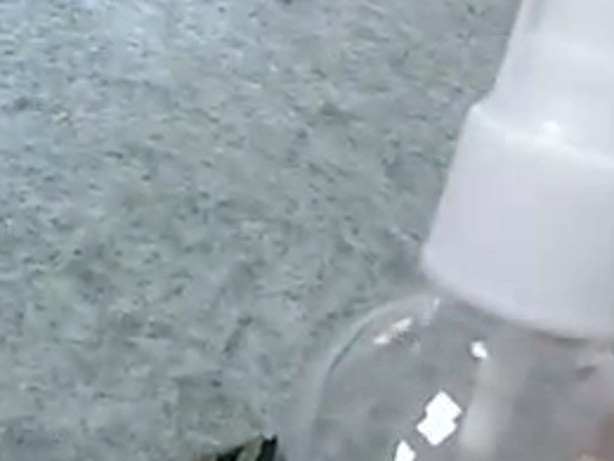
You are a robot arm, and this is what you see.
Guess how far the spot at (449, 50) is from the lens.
Approximately 45.6 centimetres.
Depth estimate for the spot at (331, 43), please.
Maybe 43.4 centimetres.
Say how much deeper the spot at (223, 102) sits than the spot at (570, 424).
Around 27.4 centimetres, I think.
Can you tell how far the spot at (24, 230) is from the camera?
Approximately 30.7 centimetres.
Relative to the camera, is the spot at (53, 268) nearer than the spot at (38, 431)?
no
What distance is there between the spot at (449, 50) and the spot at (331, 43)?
About 5.5 centimetres, straight-line.
